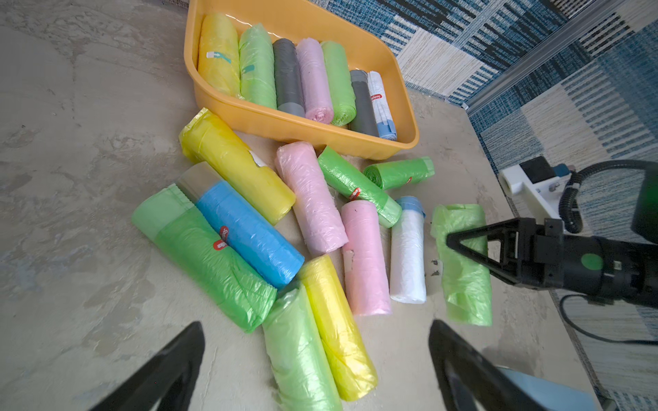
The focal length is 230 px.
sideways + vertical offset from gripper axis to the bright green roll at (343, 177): It's 0.036 m right and 0.031 m down in the gripper's frame.
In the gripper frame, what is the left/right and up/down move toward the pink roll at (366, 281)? To center the pink roll at (366, 281) on the tool axis, the gripper moves 0.056 m right and 0.112 m down.
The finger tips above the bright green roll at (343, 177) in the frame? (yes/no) No.
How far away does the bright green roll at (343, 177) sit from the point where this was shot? About 0.319 m from the camera.
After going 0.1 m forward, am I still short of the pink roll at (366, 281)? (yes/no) Yes.
